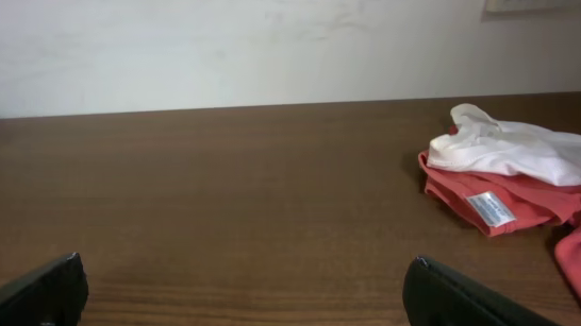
Input: Project the fingertip-to-shirt seen at (512, 198) vector onto the approach axis: how long is it in m?
Output: 0.211
Input: Tell me whether the shirt seen at (512, 198) sits left of the fingers. True or false?
Output: False.
